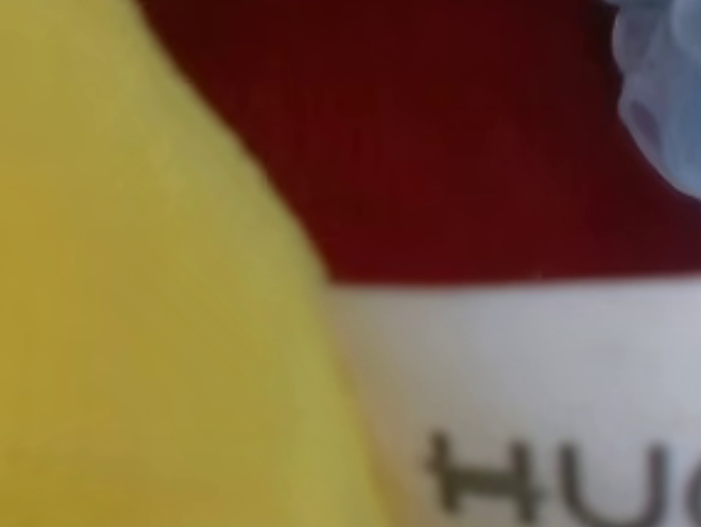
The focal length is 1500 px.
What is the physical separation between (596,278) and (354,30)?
0.07 metres

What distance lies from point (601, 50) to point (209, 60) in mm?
86

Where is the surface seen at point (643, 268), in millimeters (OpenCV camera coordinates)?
(64, 1, 335)

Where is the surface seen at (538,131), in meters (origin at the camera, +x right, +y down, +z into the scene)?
(0.040, -0.028, 0.331)

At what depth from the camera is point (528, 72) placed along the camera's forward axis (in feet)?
1.09

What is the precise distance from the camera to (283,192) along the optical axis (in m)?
0.32

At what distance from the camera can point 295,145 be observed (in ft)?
1.05

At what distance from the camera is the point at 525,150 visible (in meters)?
0.33

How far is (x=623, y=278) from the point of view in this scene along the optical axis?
0.33 metres

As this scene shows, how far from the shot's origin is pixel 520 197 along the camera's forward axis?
32.9 cm

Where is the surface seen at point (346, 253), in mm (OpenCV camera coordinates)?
(-1, -2, 320)

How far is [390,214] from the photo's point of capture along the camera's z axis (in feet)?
1.06

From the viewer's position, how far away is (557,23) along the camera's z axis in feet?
1.09

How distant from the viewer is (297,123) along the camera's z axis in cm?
31.9
